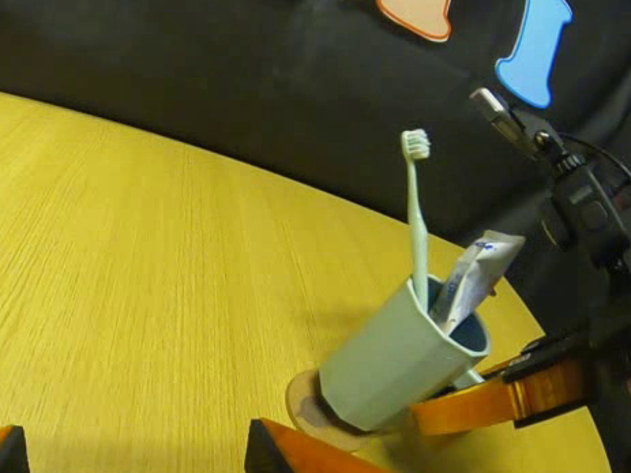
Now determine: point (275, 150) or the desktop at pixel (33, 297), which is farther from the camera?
Point (275, 150).
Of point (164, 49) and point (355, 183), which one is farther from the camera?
Point (355, 183).
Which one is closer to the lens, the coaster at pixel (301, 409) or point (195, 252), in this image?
The coaster at pixel (301, 409).
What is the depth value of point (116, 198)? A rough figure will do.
About 40 centimetres.
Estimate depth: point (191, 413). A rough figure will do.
About 24 centimetres.
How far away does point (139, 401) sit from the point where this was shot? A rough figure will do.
About 22 centimetres.
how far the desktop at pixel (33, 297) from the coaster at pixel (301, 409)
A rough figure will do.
About 21 centimetres.
